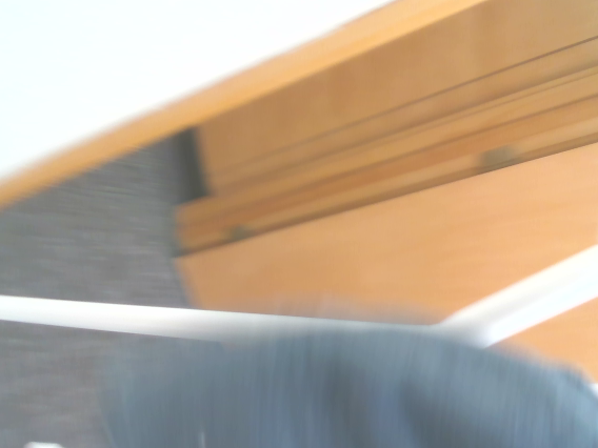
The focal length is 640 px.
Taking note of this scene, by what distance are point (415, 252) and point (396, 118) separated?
1.134ft

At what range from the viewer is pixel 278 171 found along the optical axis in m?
1.80

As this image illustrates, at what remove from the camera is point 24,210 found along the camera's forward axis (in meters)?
1.59

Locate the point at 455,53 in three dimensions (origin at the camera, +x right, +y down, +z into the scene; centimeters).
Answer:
(37.4, -41.0, 153.5)

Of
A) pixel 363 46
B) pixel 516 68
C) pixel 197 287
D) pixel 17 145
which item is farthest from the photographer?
pixel 197 287

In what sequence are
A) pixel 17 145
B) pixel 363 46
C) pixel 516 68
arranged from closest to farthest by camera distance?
1. pixel 363 46
2. pixel 17 145
3. pixel 516 68

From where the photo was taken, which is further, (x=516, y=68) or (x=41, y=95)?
(x=516, y=68)

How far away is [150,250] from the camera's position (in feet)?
6.17

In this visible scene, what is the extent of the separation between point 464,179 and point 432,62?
30.6 cm

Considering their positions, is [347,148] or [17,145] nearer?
[17,145]

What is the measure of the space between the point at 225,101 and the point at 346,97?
3.389 feet

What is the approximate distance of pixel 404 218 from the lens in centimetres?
156.9

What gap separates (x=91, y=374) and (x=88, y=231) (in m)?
0.38

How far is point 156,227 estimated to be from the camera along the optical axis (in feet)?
6.29

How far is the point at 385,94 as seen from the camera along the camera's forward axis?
1.63 meters

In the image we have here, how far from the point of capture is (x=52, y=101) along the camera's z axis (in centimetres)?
76.3

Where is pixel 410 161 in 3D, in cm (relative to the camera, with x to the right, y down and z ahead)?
(27.6, -15.6, 158.6)

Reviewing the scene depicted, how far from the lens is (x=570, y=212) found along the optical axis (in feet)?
4.49

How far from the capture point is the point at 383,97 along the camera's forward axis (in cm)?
163.6

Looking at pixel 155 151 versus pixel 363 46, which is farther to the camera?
pixel 155 151

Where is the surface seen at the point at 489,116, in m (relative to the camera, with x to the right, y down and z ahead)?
(0.441, -0.251, 1.485)

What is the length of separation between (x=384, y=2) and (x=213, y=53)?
19.0 centimetres

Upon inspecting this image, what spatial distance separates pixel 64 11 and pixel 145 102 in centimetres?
12.5
